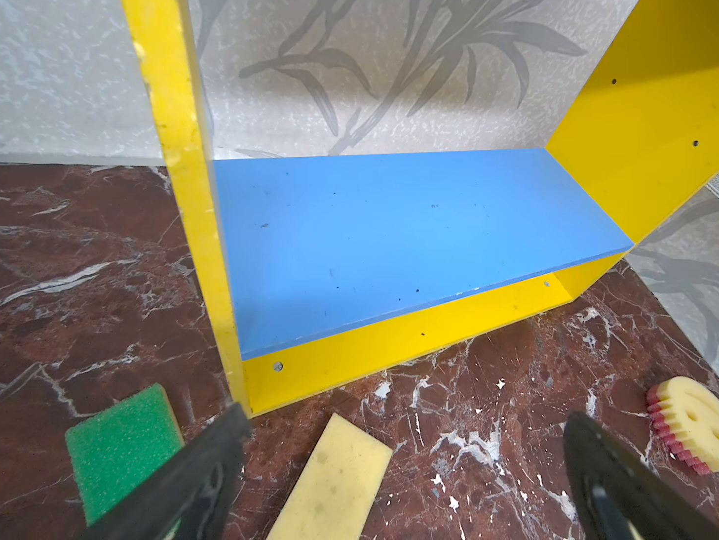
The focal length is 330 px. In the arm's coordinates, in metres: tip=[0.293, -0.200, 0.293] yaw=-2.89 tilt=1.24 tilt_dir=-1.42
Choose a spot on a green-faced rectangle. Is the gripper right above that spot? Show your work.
Green-faced rectangle: at (122, 447)
Spot straight below the gripper: (307, 535)
Error right in the picture ≈ -0.164 m
Error up in the picture ≈ 0.049 m
Picture right, in the arm's axes = (cos(yaw), sin(yaw)) = (cos(-2.89), sin(-2.89)) = (-0.969, -0.249)
Picture up, in the arm's axes = (-sin(yaw), cos(yaw)) = (0.249, -0.969)
Move = error right · picture right + error up · picture up = -0.164 · (-0.969, -0.249) + 0.049 · (0.249, -0.969) = (0.171, -0.007) m
New position = tip + move = (0.293, -0.200) + (0.171, -0.007) = (0.464, -0.207) m
Length of the move = √(0.171² + (-0.007)²) = 0.171 m
Lined up (within 0.02 m)? 0.171 ≥ 0.02, so no
